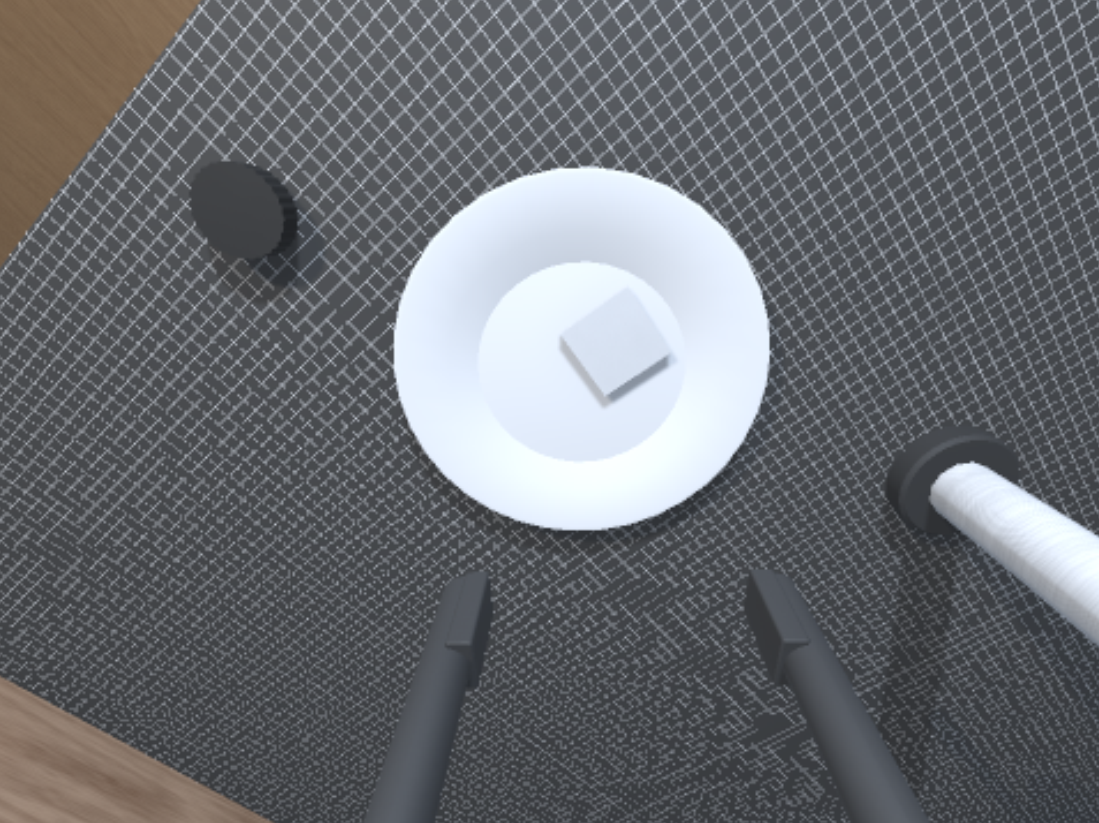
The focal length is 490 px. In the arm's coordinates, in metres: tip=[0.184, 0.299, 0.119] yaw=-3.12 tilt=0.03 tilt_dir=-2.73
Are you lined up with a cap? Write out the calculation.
Cap: at (243, 210)
Going straight down, the gripper lands at: (587, 368)
Offset right in the image ~ -0.205 m
Offset up in the image ~ 0.104 m
Image right, in the arm's axes = (cos(yaw), sin(yaw)) = (cos(-3.12), sin(-3.12)) = (-1.000, -0.022)
Image up, in the arm's axes = (-sin(yaw), cos(yaw)) = (0.022, -1.000)
Move = offset right * image right + offset up * image up = -0.205 * (-1.000, -0.022) + 0.104 * (0.022, -1.000) = (0.207, -0.099) m
Target = tip + move = (0.184, 0.299) + (0.207, -0.099) = (0.391, 0.200) m
Length of the move = sqrt(0.207**2 + (-0.099)**2) = 0.229 m
Lined up (within 0.02 m)? 0.229 >= 0.02, so no
